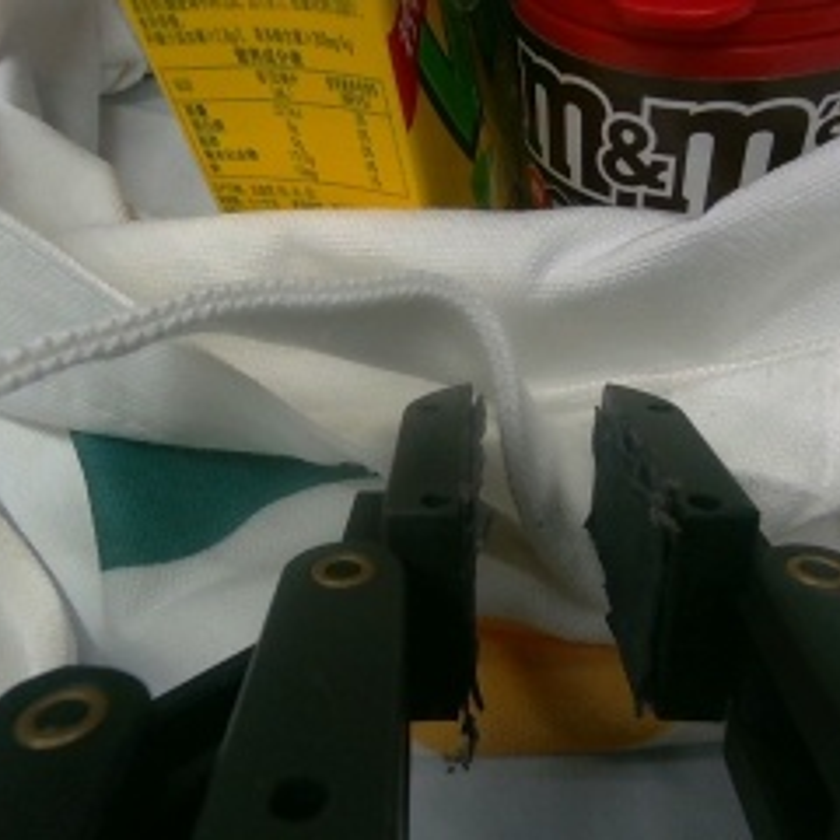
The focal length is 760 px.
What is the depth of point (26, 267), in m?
0.096
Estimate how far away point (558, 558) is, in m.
0.099
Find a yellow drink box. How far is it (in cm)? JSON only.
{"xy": [323, 92], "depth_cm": 10.7}
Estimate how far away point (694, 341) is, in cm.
9.6
